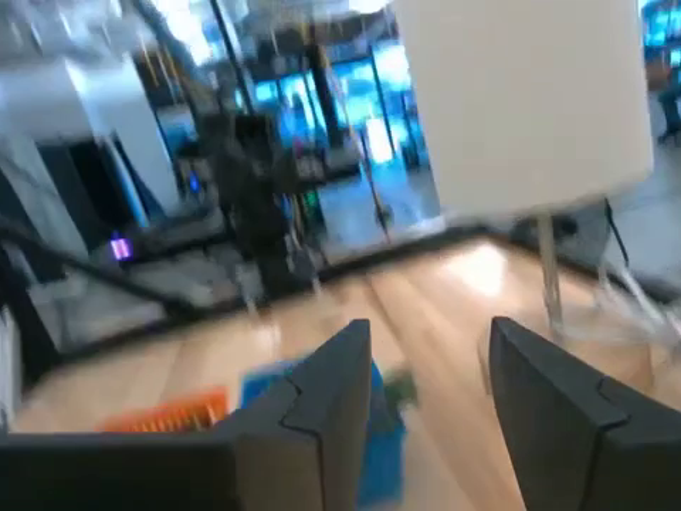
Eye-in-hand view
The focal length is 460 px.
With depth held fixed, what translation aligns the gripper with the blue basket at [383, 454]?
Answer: 0.015 m left, then 0.168 m down
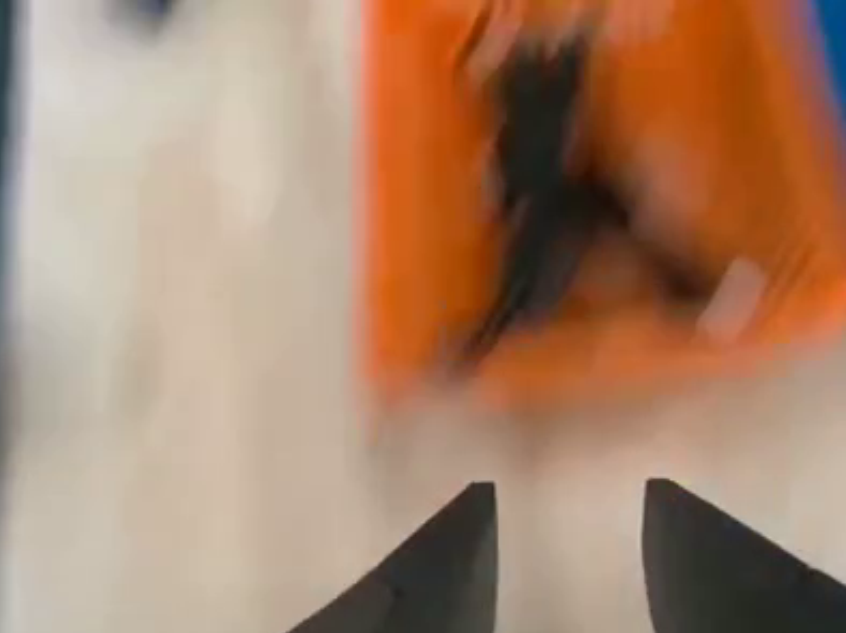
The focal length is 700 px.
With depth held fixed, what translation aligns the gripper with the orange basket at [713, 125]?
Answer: 0.053 m right, then 0.058 m up
